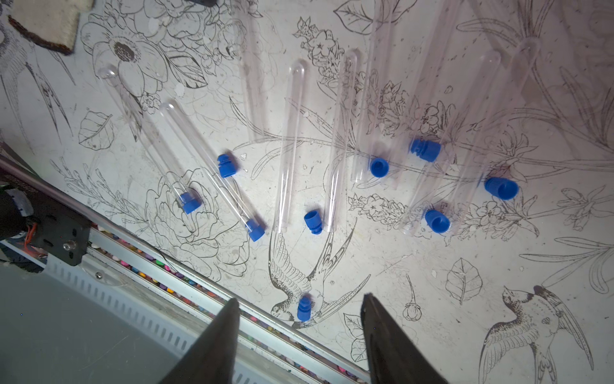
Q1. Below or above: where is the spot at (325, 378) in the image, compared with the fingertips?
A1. The spot at (325, 378) appears below the fingertips in the image.

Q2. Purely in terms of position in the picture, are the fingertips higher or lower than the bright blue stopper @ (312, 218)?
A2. In the picture, the fingertips appear lower than the bright blue stopper @ (312, 218).

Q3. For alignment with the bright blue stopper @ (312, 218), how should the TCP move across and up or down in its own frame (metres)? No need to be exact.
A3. The sideways and vertical offset from the gripper's axis to the bright blue stopper @ (312, 218) is 0.01 m to the right and 0.03 m down.

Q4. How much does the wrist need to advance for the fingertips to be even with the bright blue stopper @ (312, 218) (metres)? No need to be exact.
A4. Projected onto the approach axis, the distance from the fingertips to the bright blue stopper @ (312, 218) comes to 0.11 m.

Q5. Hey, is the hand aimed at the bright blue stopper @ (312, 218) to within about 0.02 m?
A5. nope

